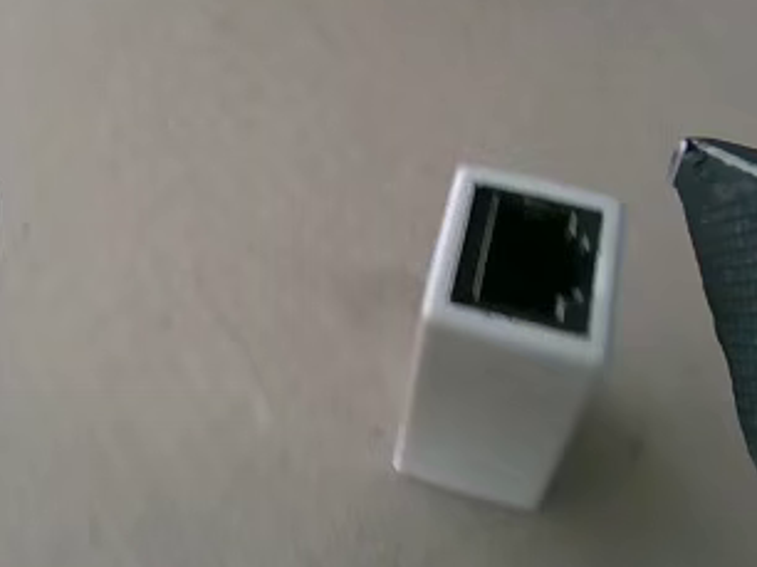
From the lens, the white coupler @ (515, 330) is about 3.5 inches away.
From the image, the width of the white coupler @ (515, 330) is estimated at 0.7 inches.
